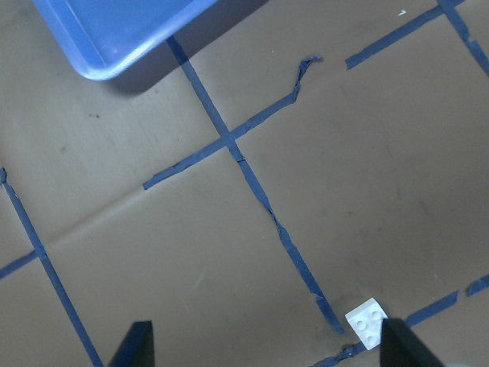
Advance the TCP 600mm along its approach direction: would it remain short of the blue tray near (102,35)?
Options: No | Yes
No
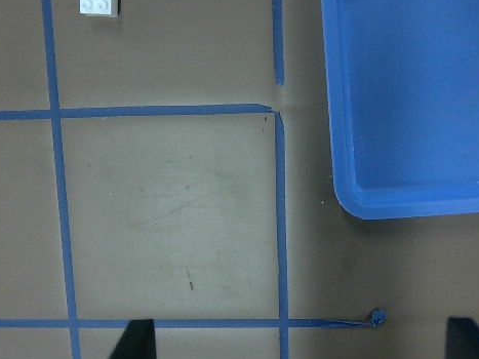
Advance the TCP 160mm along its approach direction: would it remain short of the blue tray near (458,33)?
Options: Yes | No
Yes
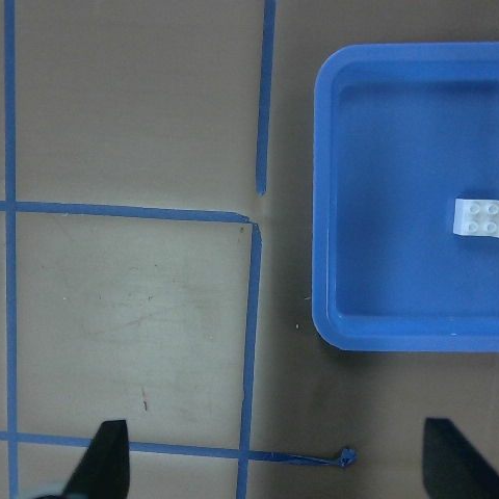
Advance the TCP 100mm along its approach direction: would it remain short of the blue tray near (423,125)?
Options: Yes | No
Yes
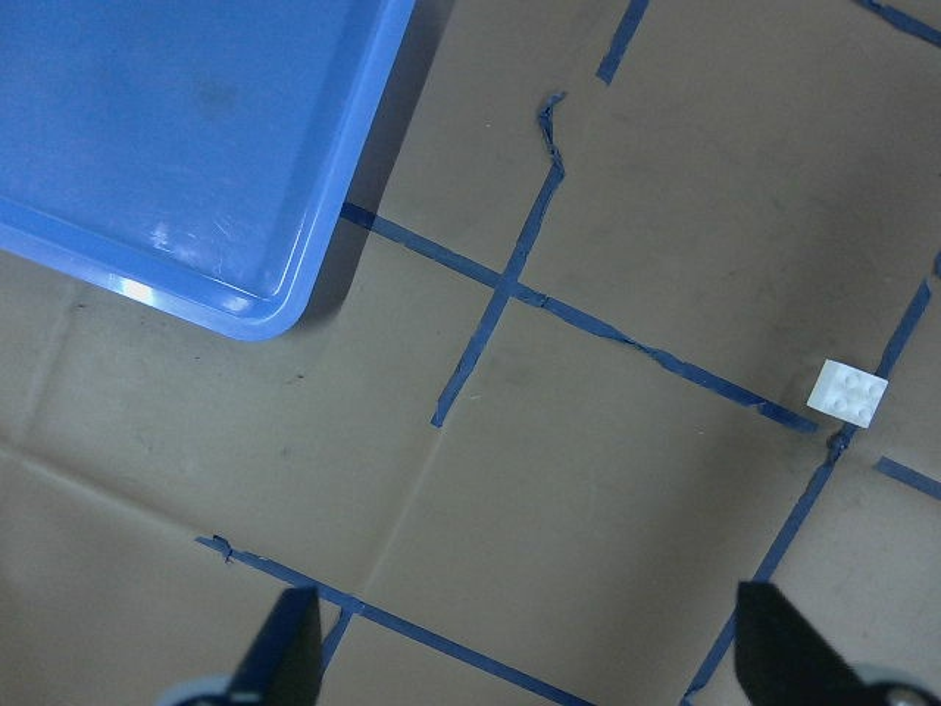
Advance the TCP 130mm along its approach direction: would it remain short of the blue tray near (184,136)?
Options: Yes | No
Yes
